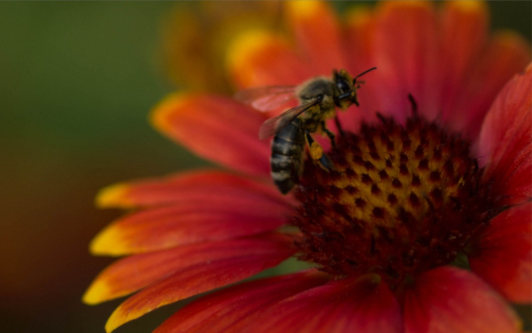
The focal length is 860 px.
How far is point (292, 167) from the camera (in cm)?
10.0
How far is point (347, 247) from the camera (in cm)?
9.1
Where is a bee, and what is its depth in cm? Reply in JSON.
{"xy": [301, 120], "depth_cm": 10.0}
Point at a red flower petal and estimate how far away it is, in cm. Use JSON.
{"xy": [174, 262], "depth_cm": 9.6}
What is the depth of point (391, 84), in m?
0.116
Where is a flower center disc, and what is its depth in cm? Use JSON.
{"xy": [391, 201], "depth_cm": 9.0}
